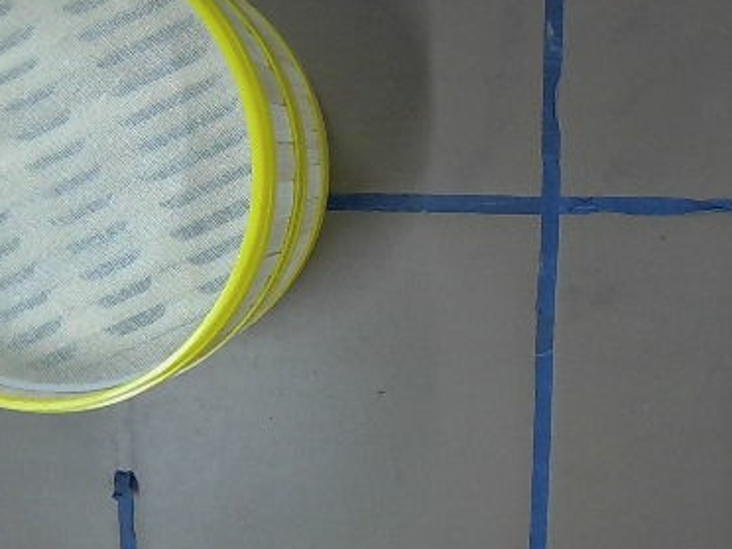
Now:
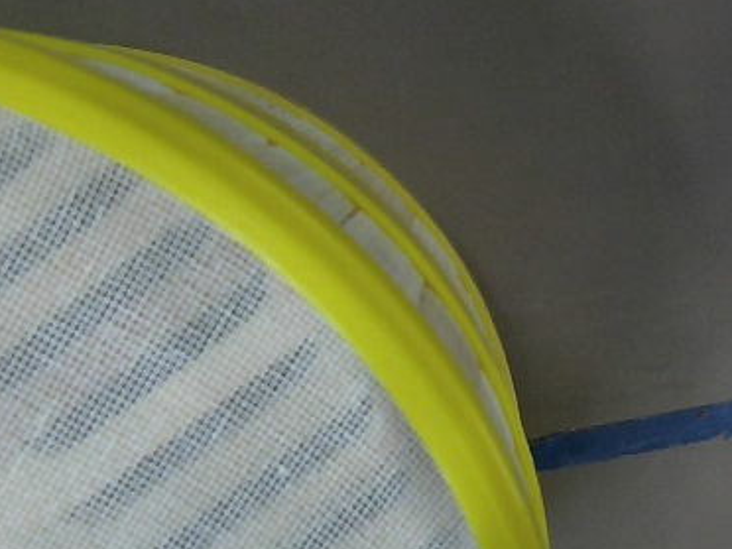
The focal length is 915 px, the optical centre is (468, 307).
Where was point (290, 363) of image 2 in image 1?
[211, 84]
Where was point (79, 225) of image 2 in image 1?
[147, 12]
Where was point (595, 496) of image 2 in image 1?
[359, 229]
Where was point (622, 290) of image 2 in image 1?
[388, 127]
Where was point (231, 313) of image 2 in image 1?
[194, 61]
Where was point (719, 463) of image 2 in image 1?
[421, 224]
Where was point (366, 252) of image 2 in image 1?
[235, 30]
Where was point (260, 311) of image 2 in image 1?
[204, 62]
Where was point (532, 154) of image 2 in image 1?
[356, 53]
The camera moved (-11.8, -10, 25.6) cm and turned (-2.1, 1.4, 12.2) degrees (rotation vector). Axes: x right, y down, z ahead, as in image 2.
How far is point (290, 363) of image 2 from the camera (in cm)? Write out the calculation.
Match in image 1: (211, 84)
Lens distortion: small
With the camera's turn undone = (211, 84) rotated by (2.1, -1.4, -12.2) degrees = (139, 109)
Disparity in y = 109 − 363 = -254 px
Pixels from centre = 109 − 307 = -198 px
Depth = (focal length × move down − pixels from centre × move ahead) / disparity = (915 × (-10) − (-198) × 25.6) / (-254) = (-9150 − (-5068.8)) / (-254) = -4081.2 / (-254) = 16.1 cm
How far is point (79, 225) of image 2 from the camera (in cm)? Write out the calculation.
Match in image 1: (147, 12)
Lens distortion: small
With the camera's turn undone = (147, 12) rotated by (2.1, -1.4, -12.2) degrees = (58, 51)
Disparity in y = 51 − 225 = -174 px
Pixels from centre = 51 − 307 = -256 px
Depth = (focal length × move down − pixels from centre × move ahead) / disparity = (915 × (-10) − (-256) × 25.6) / (-174) = (-9150 − (-6553.6)) / (-174) = -2596.4 / (-174) = 14.9 cm
